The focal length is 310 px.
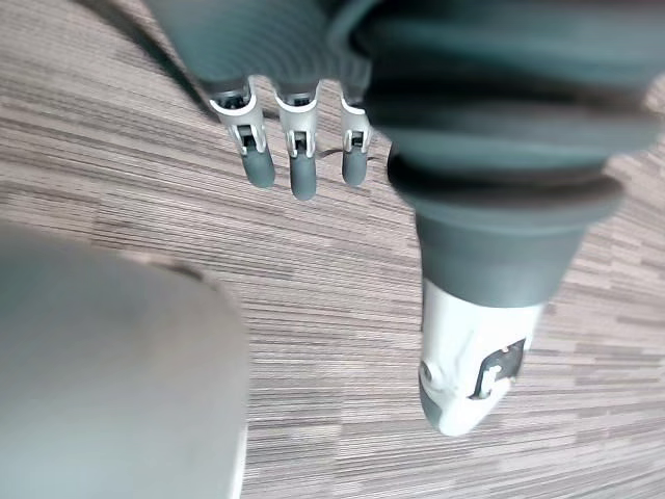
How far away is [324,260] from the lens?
2.053ft

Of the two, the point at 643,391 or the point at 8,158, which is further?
the point at 643,391

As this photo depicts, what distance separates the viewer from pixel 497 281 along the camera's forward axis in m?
0.068

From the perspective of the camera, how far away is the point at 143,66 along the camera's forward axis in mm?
508

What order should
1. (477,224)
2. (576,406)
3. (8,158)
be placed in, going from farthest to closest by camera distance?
(576,406) → (8,158) → (477,224)

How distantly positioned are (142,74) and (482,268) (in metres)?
0.635

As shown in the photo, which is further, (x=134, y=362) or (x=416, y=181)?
(x=134, y=362)

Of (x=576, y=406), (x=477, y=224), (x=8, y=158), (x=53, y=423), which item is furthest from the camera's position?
(x=576, y=406)

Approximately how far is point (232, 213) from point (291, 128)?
0.438 meters

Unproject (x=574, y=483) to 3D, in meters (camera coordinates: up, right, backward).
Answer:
(-0.661, 0.683, -0.904)

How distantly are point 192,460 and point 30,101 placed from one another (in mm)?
570

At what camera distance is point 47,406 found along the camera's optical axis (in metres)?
0.118

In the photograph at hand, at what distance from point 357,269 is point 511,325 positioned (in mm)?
582

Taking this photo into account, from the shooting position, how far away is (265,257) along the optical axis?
1.889ft

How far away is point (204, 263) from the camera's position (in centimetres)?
53.4

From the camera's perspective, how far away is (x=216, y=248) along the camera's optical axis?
1.780ft

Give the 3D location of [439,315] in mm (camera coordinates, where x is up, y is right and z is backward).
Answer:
(-15, 26, -83)

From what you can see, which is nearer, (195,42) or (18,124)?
(195,42)

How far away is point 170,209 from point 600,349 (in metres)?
1.271

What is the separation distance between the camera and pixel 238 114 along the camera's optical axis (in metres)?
0.124

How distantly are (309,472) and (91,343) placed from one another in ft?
1.937

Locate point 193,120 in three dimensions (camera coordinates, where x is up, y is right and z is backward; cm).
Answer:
(23.5, -25.1, -53.7)

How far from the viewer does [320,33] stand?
0.064 meters
